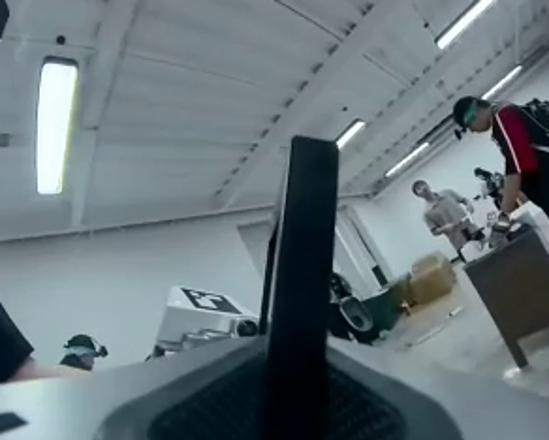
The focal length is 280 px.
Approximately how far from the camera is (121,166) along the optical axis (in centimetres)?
254.9

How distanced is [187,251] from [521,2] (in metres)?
5.92

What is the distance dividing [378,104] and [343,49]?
159.0cm

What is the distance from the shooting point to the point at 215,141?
291.4 cm

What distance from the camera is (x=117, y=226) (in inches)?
125.67

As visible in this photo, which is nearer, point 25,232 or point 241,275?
point 25,232

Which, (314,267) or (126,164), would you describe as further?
(126,164)

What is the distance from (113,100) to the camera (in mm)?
1879

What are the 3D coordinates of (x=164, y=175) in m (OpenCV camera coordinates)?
(-1.225, -0.480, 3.022)

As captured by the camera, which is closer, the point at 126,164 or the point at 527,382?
the point at 527,382

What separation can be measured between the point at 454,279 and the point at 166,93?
5.12 m

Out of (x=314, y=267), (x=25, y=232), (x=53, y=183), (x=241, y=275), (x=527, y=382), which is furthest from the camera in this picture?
(x=241, y=275)

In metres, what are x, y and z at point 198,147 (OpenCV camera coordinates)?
(-0.805, -0.754, 2.872)

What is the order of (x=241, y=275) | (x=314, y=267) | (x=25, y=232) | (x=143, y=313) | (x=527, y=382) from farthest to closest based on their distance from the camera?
(x=241, y=275)
(x=143, y=313)
(x=25, y=232)
(x=527, y=382)
(x=314, y=267)

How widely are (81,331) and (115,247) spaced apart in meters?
1.01

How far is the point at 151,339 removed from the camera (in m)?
2.85

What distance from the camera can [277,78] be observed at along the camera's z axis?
8.082ft

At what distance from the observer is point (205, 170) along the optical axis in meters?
3.30

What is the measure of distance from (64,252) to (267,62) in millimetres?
2836

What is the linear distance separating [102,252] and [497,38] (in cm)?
635.0

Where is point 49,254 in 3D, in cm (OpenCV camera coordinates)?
(-237.9, 39.9, 258.5)

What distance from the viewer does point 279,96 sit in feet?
8.90

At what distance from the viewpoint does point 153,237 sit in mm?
3411
